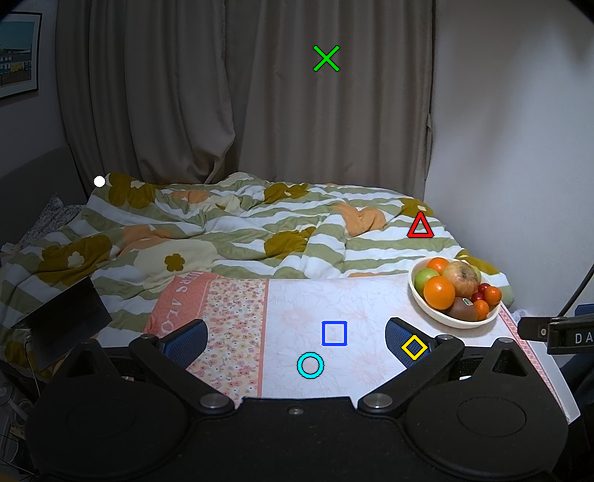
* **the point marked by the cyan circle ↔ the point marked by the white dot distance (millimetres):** 1677
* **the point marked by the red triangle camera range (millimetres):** 1098
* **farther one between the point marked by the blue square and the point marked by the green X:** point marked by the green X
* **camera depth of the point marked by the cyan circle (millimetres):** 370
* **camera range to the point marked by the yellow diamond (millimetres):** 110
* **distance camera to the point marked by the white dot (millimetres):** 1333
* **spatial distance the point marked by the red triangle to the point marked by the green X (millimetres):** 969
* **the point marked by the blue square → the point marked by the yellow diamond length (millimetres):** 319
